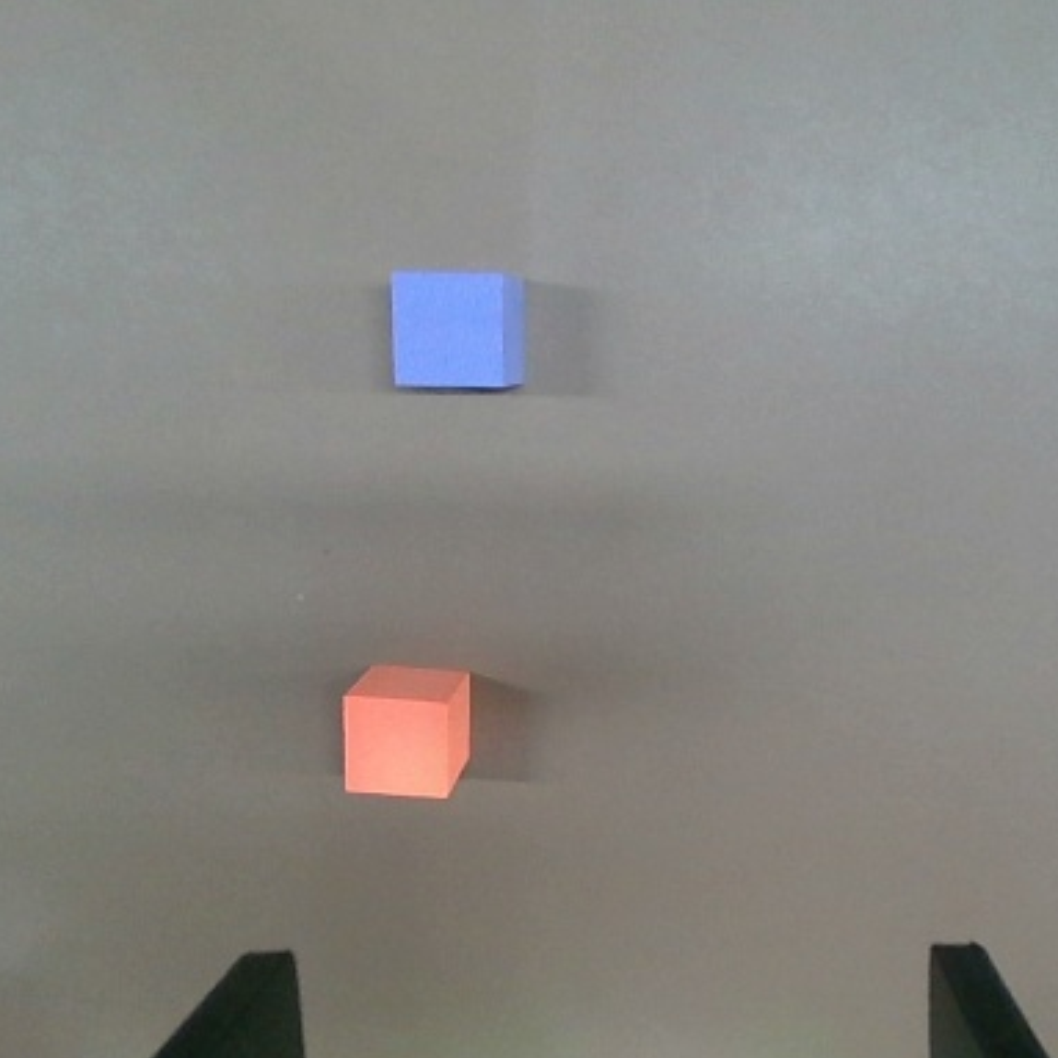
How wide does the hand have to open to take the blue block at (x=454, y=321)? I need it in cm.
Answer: A gripper closing on the blue block at (x=454, y=321) needs an opening of about 6.9 centimetres.
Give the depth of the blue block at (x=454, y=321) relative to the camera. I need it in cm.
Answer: Measured from the camera, the blue block at (x=454, y=321) is 56.7 centimetres away.
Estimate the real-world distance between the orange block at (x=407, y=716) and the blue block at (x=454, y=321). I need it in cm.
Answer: The direct distance between the orange block at (x=407, y=716) and the blue block at (x=454, y=321) works out to 22.7 centimetres.
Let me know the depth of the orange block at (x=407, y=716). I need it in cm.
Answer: From where the picture was taken, the orange block at (x=407, y=716) is about 62.1 centimetres away.
